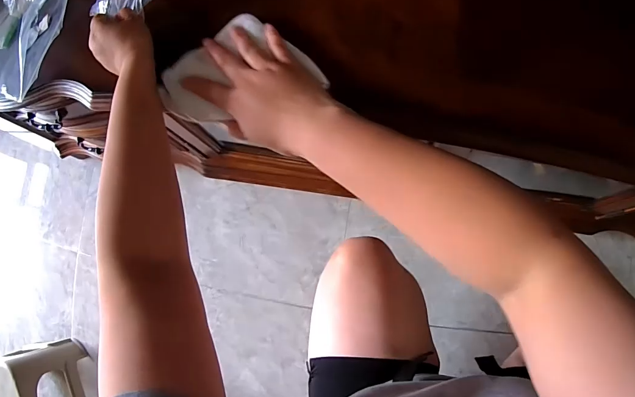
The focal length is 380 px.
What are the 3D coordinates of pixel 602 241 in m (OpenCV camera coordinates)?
(0.755, 0.109, 0.784)

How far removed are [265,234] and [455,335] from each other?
513 millimetres

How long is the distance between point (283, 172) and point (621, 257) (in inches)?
36.57

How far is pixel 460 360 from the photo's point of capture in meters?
0.783

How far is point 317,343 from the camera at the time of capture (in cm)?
56.0

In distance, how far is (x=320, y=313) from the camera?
0.574 meters

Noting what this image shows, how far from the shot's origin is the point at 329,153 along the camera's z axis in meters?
0.321

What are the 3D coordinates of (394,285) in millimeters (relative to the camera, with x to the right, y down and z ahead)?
(118, 134, 559)

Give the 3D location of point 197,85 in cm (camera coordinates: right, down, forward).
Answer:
(-13.4, -12.3, 38.4)

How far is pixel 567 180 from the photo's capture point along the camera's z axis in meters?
0.688

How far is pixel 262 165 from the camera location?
75.4 cm

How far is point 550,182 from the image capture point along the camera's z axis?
716 millimetres

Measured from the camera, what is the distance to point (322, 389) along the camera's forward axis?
1.765ft

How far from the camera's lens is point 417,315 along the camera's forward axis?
56.4cm

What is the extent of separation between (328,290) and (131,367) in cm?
39.1
